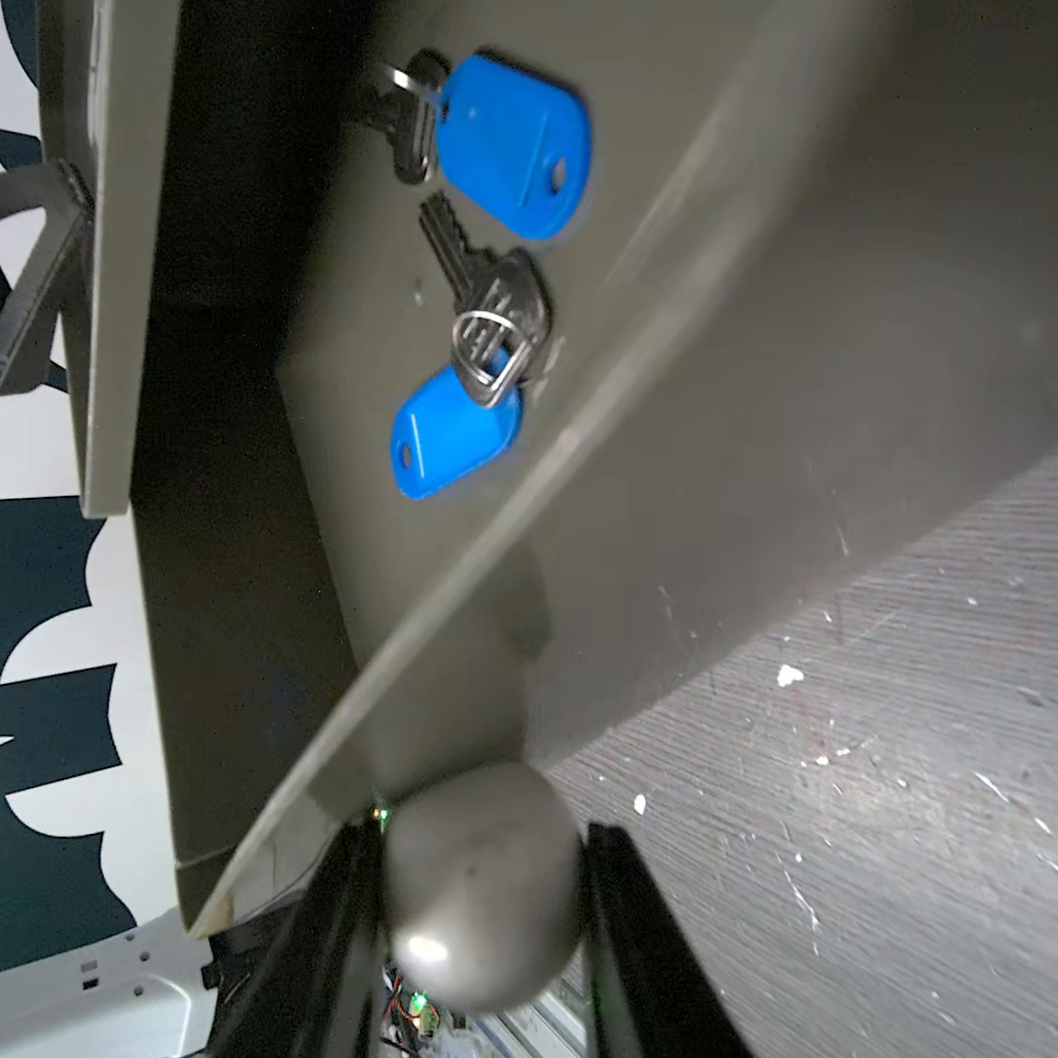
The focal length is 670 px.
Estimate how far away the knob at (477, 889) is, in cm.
8.3
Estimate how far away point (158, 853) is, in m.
0.721
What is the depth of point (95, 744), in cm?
68.7
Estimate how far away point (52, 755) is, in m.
0.666
